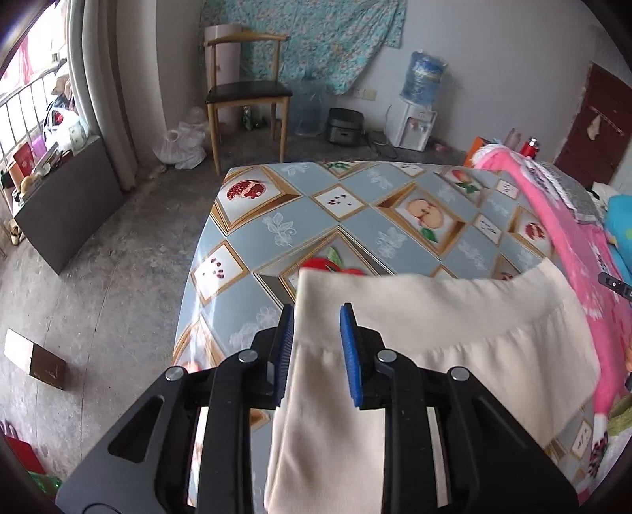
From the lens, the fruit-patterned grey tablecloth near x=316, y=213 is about 34.5 centimetres away.
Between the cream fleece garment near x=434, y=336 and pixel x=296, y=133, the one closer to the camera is the cream fleece garment near x=434, y=336.
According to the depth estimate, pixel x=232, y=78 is 120.1 centimetres from the camera.
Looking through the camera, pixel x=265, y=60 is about 125.5 centimetres away.
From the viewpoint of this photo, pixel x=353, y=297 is 23.7 centimetres away.
